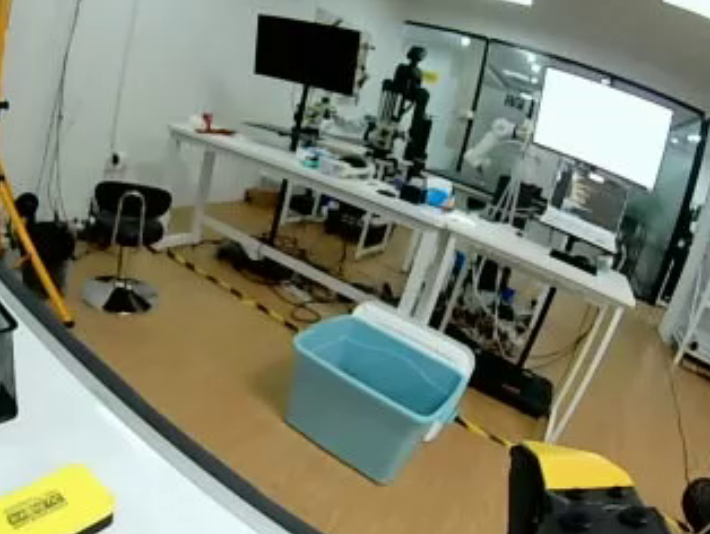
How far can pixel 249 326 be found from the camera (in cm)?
215.3

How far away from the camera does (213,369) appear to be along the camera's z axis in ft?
5.815

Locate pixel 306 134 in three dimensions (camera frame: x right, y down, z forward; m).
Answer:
(-0.306, -0.879, 3.084)

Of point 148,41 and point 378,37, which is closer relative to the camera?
point 148,41

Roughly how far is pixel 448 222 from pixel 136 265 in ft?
5.401

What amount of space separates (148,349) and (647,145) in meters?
2.246

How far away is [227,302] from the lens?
91.32 inches

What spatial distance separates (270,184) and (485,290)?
216.7cm

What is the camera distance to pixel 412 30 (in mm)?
5632

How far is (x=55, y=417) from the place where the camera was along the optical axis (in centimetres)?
34.9

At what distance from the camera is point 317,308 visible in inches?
100.03

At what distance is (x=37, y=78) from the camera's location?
1989mm

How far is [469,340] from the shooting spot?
8.462 feet

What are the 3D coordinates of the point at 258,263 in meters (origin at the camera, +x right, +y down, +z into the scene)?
(-0.583, -0.020, 2.860)

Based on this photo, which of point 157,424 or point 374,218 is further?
point 374,218

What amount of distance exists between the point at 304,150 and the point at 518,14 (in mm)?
3965

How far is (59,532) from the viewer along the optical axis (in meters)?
0.230

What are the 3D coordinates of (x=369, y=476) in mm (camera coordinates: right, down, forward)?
(75, 681, 1466)

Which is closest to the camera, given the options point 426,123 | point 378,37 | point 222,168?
point 222,168

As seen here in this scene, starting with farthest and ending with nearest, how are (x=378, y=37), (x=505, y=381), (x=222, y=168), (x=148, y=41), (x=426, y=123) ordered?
(x=378, y=37)
(x=426, y=123)
(x=222, y=168)
(x=148, y=41)
(x=505, y=381)

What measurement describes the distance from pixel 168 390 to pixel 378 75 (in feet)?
16.034

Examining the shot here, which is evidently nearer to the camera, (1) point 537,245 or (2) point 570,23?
(1) point 537,245

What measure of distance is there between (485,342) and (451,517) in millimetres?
1368
